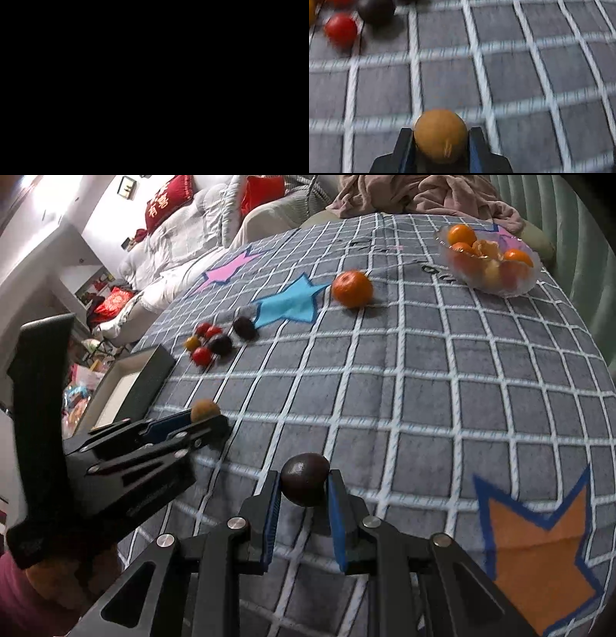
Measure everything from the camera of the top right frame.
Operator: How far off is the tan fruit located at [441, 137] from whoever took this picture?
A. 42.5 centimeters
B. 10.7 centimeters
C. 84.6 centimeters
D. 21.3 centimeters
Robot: B
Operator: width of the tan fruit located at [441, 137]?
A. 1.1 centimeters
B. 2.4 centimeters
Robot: B
